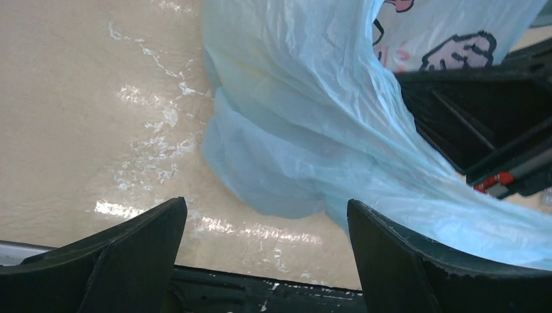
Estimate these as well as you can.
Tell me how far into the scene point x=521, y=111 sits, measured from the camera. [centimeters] 14.2 cm
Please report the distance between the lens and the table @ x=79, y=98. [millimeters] 279 mm
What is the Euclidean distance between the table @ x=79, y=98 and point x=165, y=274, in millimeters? 248 mm
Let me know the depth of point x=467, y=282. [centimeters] 5.5 cm
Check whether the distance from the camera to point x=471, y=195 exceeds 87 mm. Yes
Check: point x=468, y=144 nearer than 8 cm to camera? No
